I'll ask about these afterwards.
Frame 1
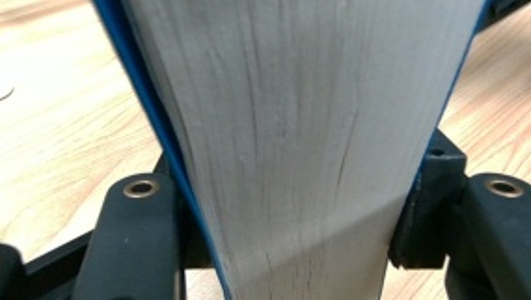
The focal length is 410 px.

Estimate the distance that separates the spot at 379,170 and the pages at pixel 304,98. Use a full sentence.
The distance separating the spot at 379,170 and the pages at pixel 304,98 is roughly 0.9 in.

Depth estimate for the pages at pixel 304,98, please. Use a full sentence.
The distance from the camera to the pages at pixel 304,98 is 2.3 in.

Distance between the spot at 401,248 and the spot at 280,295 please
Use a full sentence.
Measured in 3D, the distance from the spot at 401,248 to the spot at 280,295 is 1.1 in.

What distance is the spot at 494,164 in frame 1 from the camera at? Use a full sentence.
Seen from the camera, the spot at 494,164 in frame 1 lies at a depth of 8.9 in.

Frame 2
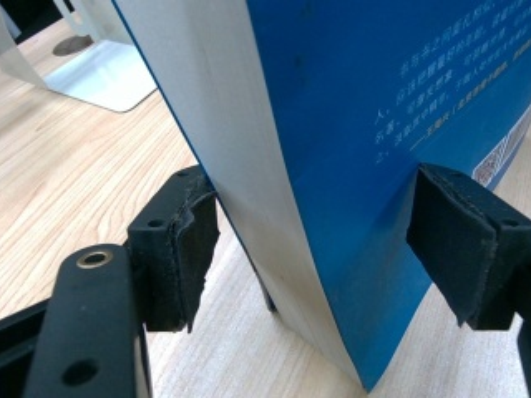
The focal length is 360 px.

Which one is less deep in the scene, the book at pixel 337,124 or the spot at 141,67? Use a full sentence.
Of the two, the book at pixel 337,124 and the spot at 141,67, the one nearest the camera is the book at pixel 337,124.

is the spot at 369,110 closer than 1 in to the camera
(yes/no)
No

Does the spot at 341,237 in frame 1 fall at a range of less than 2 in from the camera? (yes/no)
No

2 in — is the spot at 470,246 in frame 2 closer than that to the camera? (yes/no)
No

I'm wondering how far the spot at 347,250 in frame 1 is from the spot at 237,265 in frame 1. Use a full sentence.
The segment joining the spot at 237,265 in frame 1 and the spot at 347,250 in frame 1 has a length of 0.9 in.

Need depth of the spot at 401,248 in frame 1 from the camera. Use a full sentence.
The spot at 401,248 in frame 1 has a depth from the camera of 3.3 in.

